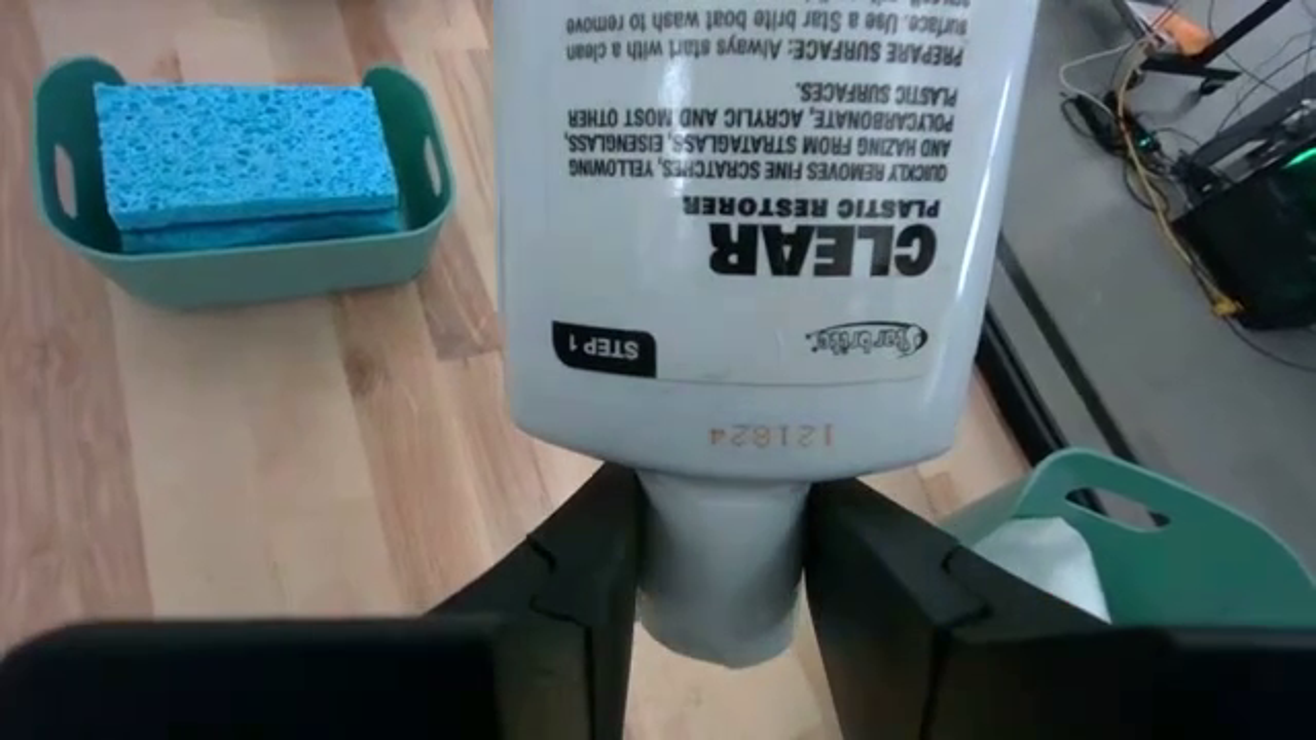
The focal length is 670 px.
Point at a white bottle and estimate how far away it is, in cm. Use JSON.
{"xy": [755, 144], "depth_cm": 6.9}
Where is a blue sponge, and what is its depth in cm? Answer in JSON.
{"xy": [221, 153], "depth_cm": 27.2}
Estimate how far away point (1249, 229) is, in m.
2.181
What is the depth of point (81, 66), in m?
0.277
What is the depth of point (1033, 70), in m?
2.581
